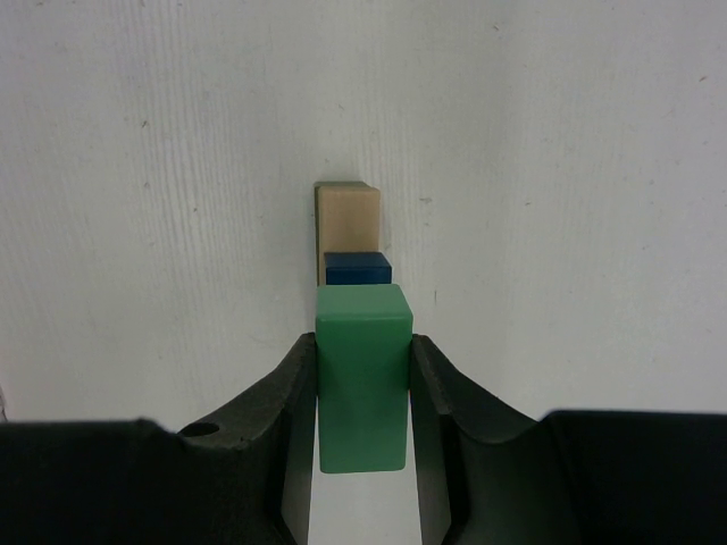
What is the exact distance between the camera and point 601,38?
0.787ft

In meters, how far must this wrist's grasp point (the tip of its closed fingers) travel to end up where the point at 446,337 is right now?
0.152

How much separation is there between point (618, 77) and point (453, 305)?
6.34 inches

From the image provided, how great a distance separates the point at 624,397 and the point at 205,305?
11.70 inches

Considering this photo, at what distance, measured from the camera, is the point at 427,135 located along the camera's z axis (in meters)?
0.251

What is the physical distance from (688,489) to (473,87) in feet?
0.814

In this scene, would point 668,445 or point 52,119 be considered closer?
point 668,445

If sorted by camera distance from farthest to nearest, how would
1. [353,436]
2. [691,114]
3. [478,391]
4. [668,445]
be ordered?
[691,114], [353,436], [478,391], [668,445]

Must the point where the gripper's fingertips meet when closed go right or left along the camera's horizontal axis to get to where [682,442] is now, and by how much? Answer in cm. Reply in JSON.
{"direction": "right", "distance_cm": 2.5}

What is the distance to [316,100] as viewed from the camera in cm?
23.7

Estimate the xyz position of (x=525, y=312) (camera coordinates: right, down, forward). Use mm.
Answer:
(100, 22, 293)

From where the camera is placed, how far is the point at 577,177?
0.269 m

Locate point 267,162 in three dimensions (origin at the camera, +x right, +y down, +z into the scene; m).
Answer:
(-0.058, -0.064, 0.244)

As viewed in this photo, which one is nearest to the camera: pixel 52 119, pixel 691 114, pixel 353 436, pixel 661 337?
pixel 353 436

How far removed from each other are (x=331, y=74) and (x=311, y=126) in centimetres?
2.8

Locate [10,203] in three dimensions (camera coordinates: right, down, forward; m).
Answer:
(-0.191, -0.040, 0.233)

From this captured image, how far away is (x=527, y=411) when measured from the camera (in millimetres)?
315

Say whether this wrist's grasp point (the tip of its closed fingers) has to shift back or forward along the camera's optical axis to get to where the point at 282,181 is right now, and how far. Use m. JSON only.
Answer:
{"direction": "forward", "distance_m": 0.099}

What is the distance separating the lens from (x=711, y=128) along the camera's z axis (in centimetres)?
26.3

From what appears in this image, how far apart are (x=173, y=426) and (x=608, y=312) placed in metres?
0.297

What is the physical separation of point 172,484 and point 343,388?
101mm

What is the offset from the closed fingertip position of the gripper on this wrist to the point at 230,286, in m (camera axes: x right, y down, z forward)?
(-0.083, -0.014, 0.113)

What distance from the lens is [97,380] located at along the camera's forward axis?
26.9cm

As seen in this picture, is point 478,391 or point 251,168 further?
point 251,168

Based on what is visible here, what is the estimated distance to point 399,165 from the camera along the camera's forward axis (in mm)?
254

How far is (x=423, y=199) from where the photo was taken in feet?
0.859
